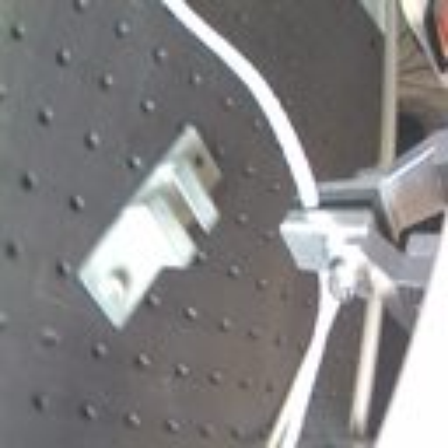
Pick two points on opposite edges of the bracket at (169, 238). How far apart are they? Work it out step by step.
Real span ~ 3.6 cm
Edges: (128, 205), (193, 257)
Span in pixels = sqrt((193 - 128)**2 + (257 - 205)**2) = 83 px
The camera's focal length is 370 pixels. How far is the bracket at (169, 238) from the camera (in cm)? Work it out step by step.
Depth = focal length * real span / span in pixels = 370 * 3.6 / 83 = 16.0 cm
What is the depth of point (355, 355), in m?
0.296
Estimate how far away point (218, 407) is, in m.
0.208
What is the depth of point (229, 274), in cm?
22.0
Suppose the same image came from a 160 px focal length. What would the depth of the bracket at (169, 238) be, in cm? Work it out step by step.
Depth = focal length * real span / span in pixels = 160 * 3.6 / 83 = 6.9 cm
